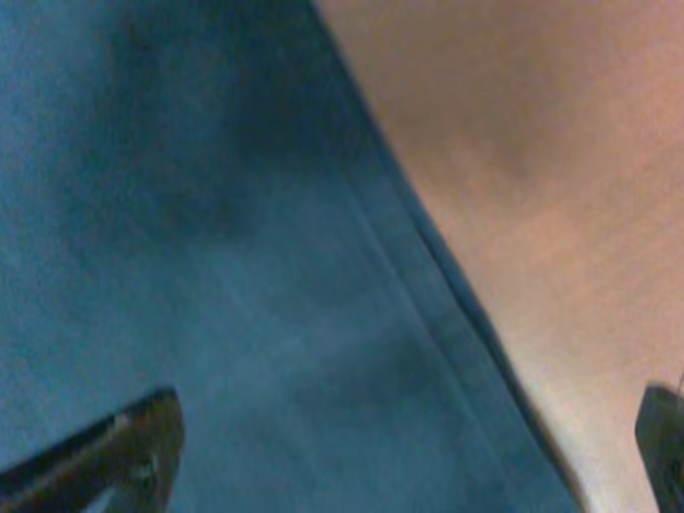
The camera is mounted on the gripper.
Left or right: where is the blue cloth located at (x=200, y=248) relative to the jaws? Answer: I'd say left.
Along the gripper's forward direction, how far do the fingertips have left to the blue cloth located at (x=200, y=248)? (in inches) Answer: Roughly 2.6 inches ahead of the tips.
